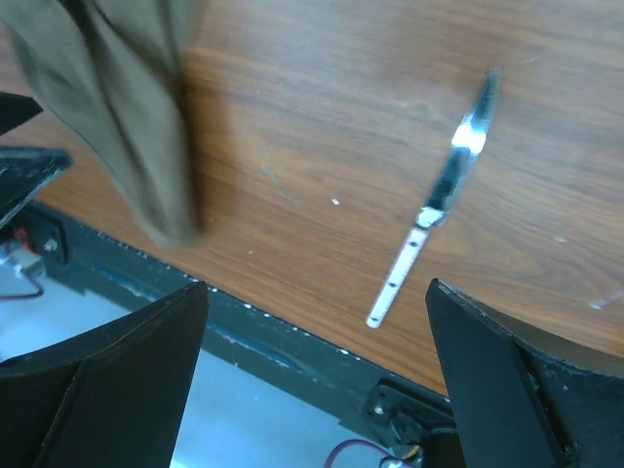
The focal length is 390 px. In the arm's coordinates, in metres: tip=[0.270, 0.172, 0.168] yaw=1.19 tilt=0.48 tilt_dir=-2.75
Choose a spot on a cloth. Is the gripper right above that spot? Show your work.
Cloth: pixel (100, 60)
Where the gripper would land: (393, 159)
Error right in the image ≈ -0.236 m
Error up in the image ≈ 0.060 m
Image right, in the arm's axes = (cos(yaw), sin(yaw)) = (cos(1.19), sin(1.19)) = (0.372, 0.928)
Image up, in the arm's axes = (-sin(yaw), cos(yaw)) = (-0.928, 0.372)
Move = error right × image right + error up × image up = -0.236 × (0.372, 0.928) + 0.060 × (-0.928, 0.372) = (-0.143, -0.197) m
New position = tip + move = (0.270, 0.172) + (-0.143, -0.197) = (0.127, -0.025) m
Length of the move = √((-0.143)² + (-0.197)²) = 0.243 m
Lined up (within 0.02 m)? 0.243 ≥ 0.02, so no
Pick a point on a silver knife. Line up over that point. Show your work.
Silver knife: pixel (471, 134)
Where the gripper would land: (393, 159)
Error right in the image ≈ 0.050 m
Error up in the image ≈ 0.024 m
Image right, in the arm's axes = (cos(yaw), sin(yaw)) = (cos(1.19), sin(1.19)) = (0.372, 0.928)
Image up, in the arm's axes = (-sin(yaw), cos(yaw)) = (-0.928, 0.372)
Move = error right × image right + error up × image up = 0.050 × (0.372, 0.928) + 0.024 × (-0.928, 0.372) = (-0.004, 0.055) m
New position = tip + move = (0.270, 0.172) + (-0.004, 0.055) = (0.266, 0.227) m
Length of the move = √((-0.004)² + 0.055²) = 0.055 m
Lined up before moving (within 0.02 m)? 0.055 ≥ 0.02, so no
